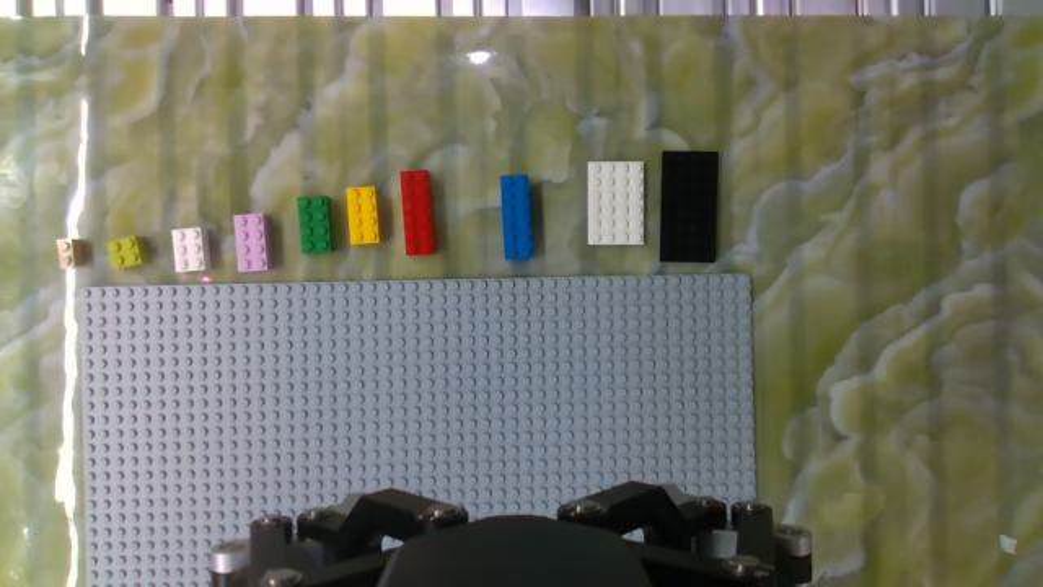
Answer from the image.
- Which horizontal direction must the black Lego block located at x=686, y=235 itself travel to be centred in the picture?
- left
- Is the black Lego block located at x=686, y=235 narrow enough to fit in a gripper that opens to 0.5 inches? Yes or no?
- no
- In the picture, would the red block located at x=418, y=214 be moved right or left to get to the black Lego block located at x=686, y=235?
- right
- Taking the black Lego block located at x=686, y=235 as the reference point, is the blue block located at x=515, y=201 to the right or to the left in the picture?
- left
